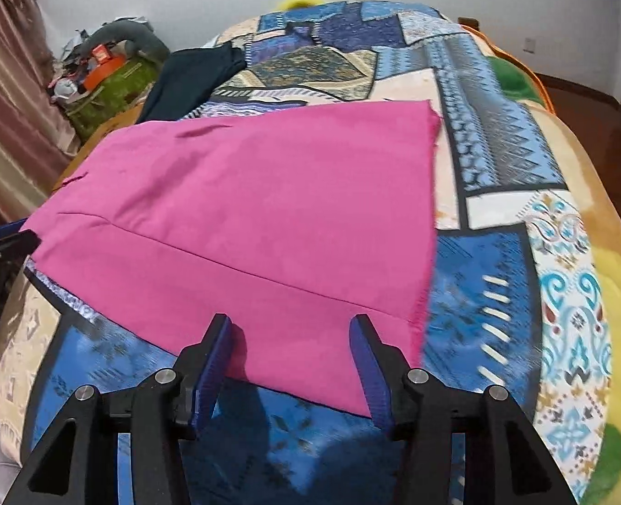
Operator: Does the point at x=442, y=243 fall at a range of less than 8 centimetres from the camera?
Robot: No.
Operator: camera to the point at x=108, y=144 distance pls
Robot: 22.9 centimetres.
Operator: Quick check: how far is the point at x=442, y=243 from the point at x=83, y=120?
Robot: 206.6 centimetres or so.
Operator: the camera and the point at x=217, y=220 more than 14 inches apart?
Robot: No.
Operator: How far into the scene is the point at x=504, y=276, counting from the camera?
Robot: Its depth is about 12.5 centimetres.
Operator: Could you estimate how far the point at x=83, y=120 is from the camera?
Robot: The camera is 124.4 centimetres from the point at x=83, y=120.
